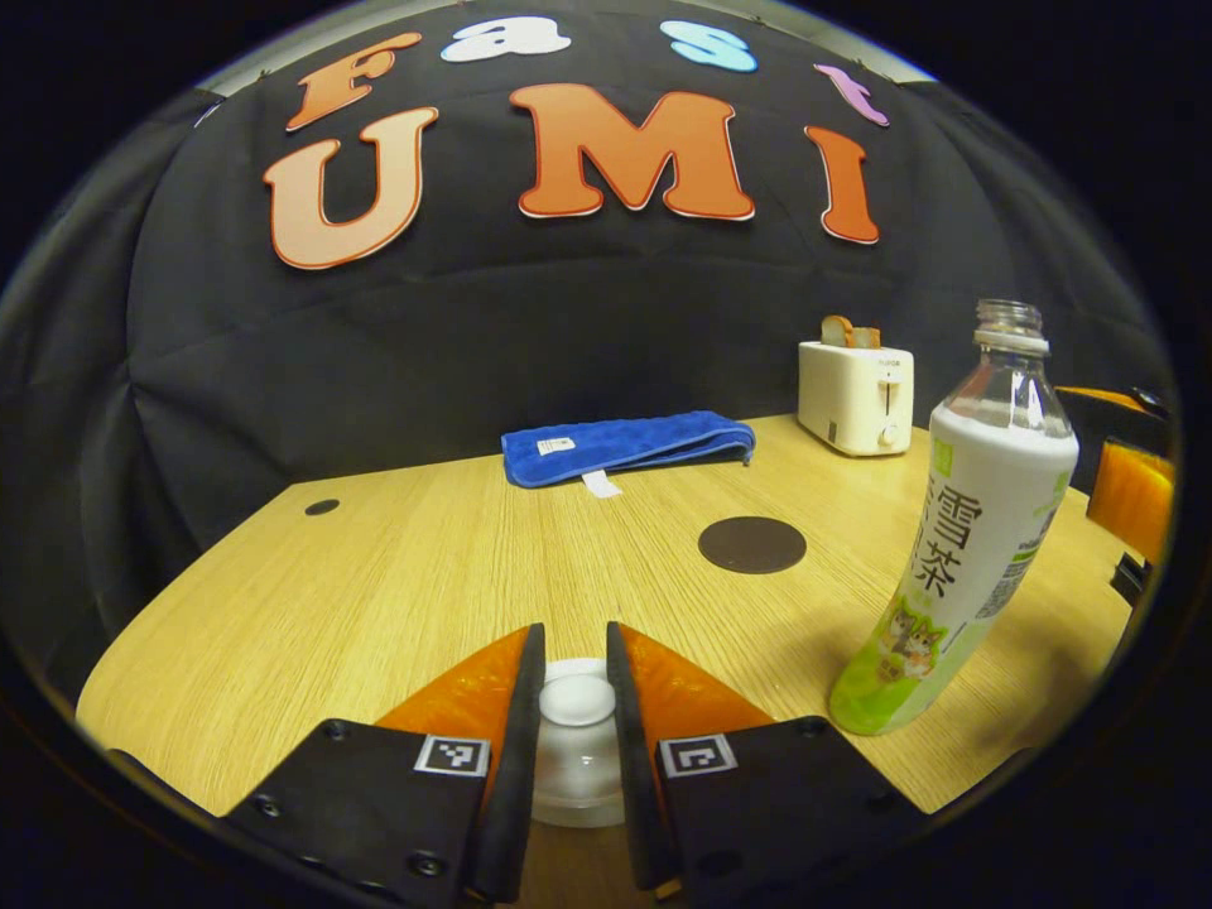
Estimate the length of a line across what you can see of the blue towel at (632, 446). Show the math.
Physical span ~ 33.5 cm
Endpoints: (504, 461), (753, 432)
Span in pixels = sqrt((753 - 504)**2 + (461 - 432)**2) = 251 px
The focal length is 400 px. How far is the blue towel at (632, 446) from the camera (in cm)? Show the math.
Distance from the camera = focal length * physical span / span in pixels = 400 * 33.5 / 251 = 53.4 cm
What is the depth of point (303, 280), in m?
0.453
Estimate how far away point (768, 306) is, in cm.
51.4
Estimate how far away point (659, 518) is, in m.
0.394
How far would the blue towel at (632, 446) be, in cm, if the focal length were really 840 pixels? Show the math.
Distance from the camera = focal length * physical span / span in pixels = 840 * 33.5 / 251 = 112.1 cm
